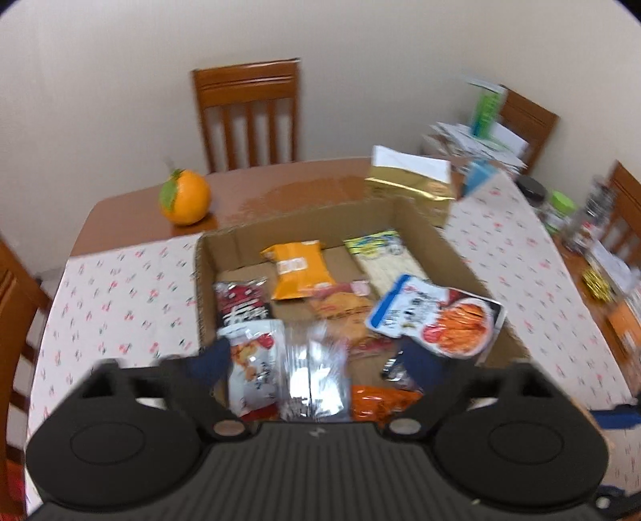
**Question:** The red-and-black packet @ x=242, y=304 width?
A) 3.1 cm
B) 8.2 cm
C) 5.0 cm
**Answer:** C

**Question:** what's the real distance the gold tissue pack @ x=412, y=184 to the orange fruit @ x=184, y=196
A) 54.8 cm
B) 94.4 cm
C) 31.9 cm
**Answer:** C

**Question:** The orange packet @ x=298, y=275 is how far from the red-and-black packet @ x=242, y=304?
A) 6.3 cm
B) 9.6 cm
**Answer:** A

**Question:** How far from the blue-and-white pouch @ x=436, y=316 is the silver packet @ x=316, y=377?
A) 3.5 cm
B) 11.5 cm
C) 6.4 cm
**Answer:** B

